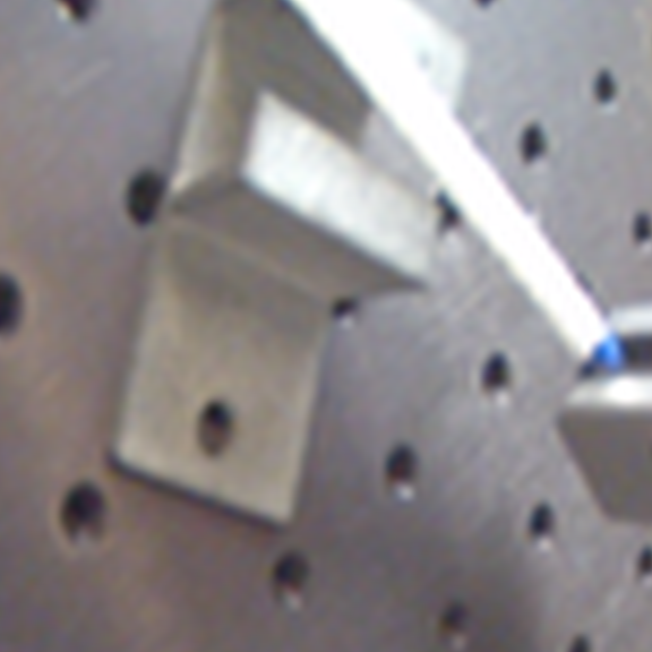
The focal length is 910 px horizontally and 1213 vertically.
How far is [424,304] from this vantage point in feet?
0.509

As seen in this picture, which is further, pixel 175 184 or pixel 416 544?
pixel 416 544

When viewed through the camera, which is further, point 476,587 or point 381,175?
point 476,587

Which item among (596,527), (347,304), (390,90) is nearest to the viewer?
(390,90)

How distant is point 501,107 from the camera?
6.51 inches

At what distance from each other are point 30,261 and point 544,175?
0.324 feet

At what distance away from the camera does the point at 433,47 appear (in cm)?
12.2

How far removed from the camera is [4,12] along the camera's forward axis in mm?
118

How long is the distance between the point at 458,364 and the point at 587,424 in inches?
1.35

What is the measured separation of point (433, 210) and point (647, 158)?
0.088m

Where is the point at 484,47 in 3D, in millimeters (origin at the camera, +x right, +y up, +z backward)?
(29, 39, -164)

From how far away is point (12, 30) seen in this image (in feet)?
0.389

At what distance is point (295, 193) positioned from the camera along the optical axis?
11.0cm

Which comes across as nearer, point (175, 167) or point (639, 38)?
point (175, 167)

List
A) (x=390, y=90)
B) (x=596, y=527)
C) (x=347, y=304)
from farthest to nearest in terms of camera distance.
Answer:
1. (x=596, y=527)
2. (x=347, y=304)
3. (x=390, y=90)

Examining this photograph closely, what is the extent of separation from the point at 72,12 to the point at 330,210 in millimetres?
51

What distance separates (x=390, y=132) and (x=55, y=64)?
0.057 m

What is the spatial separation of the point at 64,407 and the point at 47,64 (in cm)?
3.6

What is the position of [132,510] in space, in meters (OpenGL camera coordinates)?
(-0.028, -0.020, -0.127)

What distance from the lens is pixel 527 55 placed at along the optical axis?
170 mm

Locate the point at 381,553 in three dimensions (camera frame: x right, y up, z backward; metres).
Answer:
(0.009, -0.029, -0.149)

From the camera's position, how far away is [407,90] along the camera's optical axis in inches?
4.43

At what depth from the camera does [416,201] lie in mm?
120
